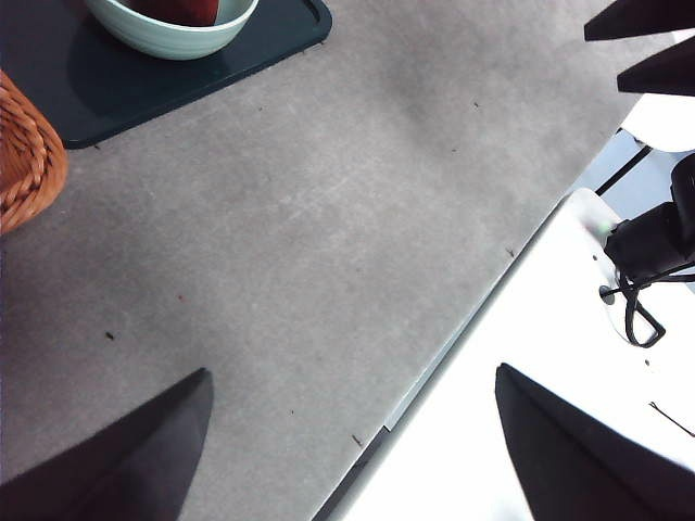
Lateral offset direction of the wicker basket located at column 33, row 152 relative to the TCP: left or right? left
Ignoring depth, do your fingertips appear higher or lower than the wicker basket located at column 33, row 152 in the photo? lower
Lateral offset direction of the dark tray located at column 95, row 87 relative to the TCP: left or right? left
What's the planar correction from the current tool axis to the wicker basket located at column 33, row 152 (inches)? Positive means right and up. (-6.0, 1.5)
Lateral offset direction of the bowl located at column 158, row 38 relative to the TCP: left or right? left
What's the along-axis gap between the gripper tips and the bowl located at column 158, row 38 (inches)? 9.2
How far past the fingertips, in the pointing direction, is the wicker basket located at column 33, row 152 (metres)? 0.132
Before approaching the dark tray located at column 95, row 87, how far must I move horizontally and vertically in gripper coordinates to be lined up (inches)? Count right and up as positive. (-6.7, 2.5)
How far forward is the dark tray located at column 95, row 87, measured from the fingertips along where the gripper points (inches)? 9.2
